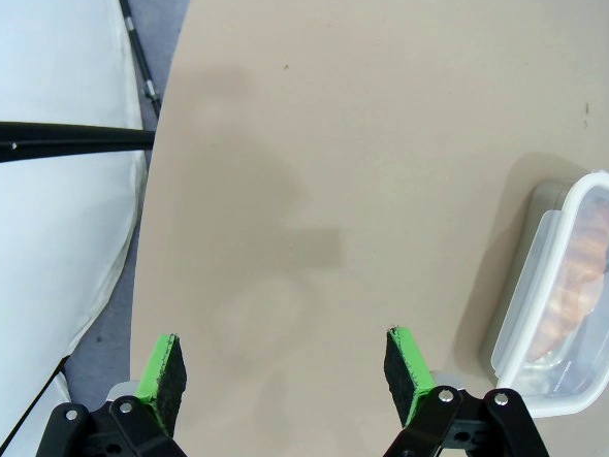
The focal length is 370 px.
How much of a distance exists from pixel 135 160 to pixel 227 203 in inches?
36.59

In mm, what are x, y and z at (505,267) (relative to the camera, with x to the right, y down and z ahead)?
(160, 30, 267)

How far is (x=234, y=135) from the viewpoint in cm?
24.0

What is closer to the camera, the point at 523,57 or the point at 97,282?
the point at 523,57

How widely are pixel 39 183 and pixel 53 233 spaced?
0.530ft

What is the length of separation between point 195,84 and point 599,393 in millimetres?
413

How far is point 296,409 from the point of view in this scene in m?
0.291

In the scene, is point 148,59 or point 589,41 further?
point 148,59

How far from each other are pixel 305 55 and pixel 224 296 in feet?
0.582

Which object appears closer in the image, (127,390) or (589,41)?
(127,390)

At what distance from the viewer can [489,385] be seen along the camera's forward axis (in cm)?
29.4

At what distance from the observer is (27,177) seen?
0.622 metres

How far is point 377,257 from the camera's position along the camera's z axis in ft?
0.859

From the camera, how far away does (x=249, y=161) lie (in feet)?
0.800

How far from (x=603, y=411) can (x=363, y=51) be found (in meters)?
0.492

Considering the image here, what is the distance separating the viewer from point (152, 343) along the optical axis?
0.273m

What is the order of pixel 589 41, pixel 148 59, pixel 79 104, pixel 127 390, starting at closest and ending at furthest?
pixel 127 390
pixel 589 41
pixel 79 104
pixel 148 59

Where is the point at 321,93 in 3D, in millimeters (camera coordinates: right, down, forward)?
(11, -89, 235)

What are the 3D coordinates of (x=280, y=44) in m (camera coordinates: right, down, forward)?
(-0.016, -0.121, 0.227)

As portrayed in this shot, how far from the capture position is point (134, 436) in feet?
0.246

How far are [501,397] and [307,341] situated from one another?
197 millimetres

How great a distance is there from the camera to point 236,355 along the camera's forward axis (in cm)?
27.7

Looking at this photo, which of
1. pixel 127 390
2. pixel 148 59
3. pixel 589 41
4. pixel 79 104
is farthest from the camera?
pixel 148 59
